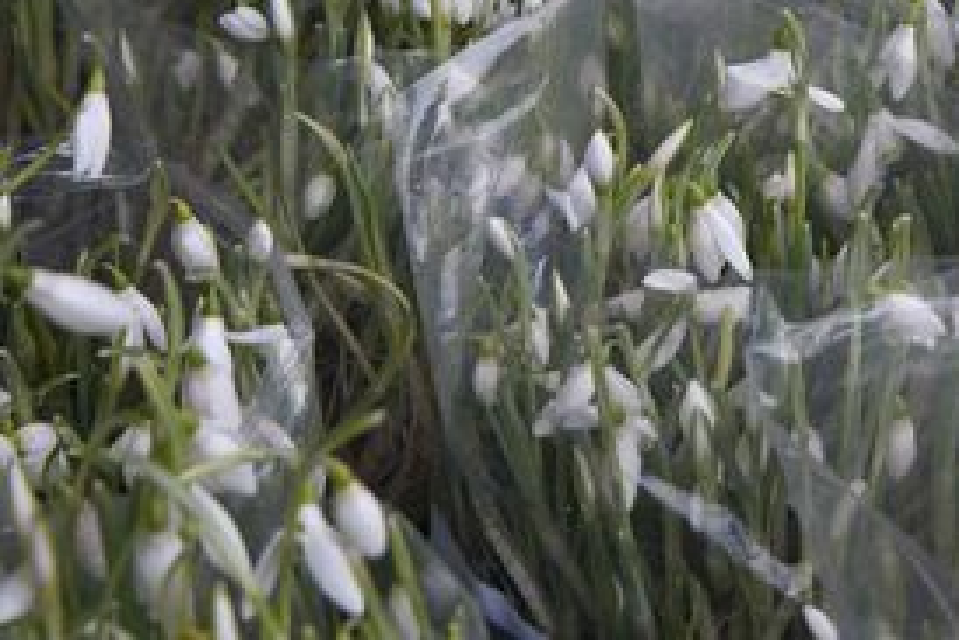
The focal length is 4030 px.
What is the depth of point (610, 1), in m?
0.92
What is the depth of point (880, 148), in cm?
85.4
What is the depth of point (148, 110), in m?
0.93
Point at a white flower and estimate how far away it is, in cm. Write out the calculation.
Location: (78, 306)
Endpoints: (26, 288), (131, 323)
Apparent size = √((131 - 26)² + (323 - 288)²) = 111 px
True size ≈ 2.1 cm
Depth = focal length · true size / apparent size = 4030 · 2.1 / 111 = 76.2 cm
